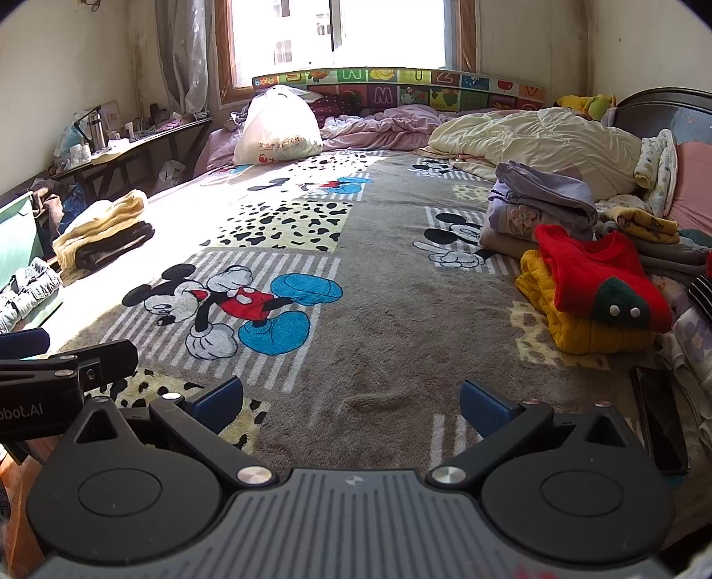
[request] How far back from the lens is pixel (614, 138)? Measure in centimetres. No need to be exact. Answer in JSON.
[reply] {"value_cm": 74}
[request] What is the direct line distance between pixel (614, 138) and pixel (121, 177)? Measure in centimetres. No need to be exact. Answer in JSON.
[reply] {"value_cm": 266}
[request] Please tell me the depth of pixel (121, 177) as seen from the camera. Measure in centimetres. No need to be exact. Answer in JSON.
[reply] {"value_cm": 174}
